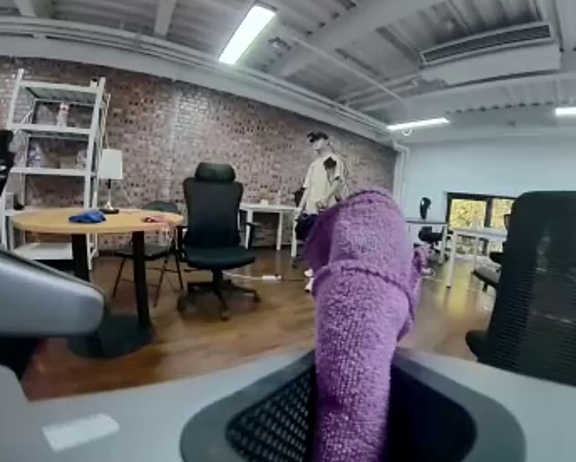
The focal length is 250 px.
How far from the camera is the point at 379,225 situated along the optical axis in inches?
3.82

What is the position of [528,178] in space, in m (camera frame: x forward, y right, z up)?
(2.987, 3.982, 0.901)

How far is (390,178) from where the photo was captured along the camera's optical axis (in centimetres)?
556.8

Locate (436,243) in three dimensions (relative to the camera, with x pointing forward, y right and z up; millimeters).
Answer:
(4318, 2830, -265)

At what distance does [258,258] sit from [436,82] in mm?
3555

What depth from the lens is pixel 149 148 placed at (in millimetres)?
3213

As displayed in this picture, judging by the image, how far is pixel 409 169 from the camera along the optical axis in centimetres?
501.5

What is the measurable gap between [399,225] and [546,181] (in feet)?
16.20

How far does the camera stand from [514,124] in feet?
9.34

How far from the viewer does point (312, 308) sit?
2082 millimetres

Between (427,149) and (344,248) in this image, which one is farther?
(427,149)

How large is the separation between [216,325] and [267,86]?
3250mm

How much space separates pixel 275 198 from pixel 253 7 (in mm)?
2860

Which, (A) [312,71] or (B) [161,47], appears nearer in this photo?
(B) [161,47]

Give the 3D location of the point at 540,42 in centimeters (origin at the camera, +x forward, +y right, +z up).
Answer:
(123.3, 219.0, 179.2)

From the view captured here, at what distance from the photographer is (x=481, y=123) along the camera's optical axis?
3.36m

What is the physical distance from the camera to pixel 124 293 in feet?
6.88

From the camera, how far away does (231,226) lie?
2.30 m

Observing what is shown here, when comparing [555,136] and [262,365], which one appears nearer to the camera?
[262,365]

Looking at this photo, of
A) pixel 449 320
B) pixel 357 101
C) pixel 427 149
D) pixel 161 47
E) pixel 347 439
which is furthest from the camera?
pixel 427 149

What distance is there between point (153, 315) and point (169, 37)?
346.8cm

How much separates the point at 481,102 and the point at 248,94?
388.9cm

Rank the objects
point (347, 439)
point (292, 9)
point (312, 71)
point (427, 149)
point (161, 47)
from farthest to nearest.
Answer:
point (427, 149) > point (312, 71) > point (161, 47) > point (292, 9) > point (347, 439)
